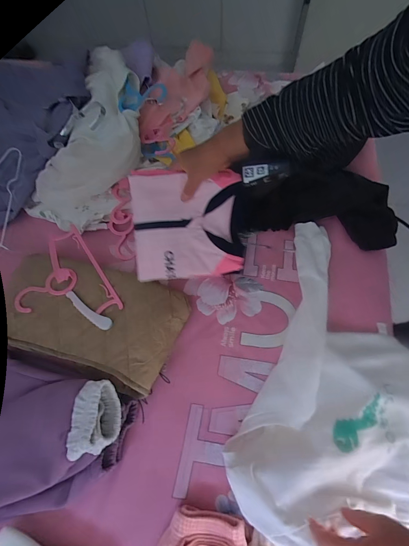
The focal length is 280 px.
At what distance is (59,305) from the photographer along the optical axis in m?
0.494

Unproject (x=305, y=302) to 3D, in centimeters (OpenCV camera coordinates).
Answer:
(17.2, 5.0, 47.6)

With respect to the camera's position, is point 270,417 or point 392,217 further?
point 392,217

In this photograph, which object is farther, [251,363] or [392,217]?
[392,217]

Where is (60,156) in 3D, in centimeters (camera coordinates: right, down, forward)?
(-28.6, -23.0, 55.4)

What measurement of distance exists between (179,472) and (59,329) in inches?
11.70

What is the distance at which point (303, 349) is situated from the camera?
0.446m

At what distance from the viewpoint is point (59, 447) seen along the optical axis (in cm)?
37.7

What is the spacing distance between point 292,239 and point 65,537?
600mm

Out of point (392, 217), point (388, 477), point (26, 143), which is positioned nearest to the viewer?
point (388, 477)

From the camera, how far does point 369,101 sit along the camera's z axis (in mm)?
291

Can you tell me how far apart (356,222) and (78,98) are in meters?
0.666

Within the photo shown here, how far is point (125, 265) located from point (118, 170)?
0.656ft

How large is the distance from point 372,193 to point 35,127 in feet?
2.341

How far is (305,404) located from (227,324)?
0.569 ft

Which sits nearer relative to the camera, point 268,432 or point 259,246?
point 268,432

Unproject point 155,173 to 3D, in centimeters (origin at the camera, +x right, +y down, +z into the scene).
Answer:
(-7.9, -16.0, 44.9)

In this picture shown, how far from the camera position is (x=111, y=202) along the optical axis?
1.987ft

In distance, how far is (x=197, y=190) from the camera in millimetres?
458

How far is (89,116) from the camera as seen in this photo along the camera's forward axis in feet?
1.877

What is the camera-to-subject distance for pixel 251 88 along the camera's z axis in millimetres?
760

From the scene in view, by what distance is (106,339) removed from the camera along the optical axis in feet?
1.499

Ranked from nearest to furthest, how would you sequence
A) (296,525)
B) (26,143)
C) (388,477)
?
(296,525) → (388,477) → (26,143)
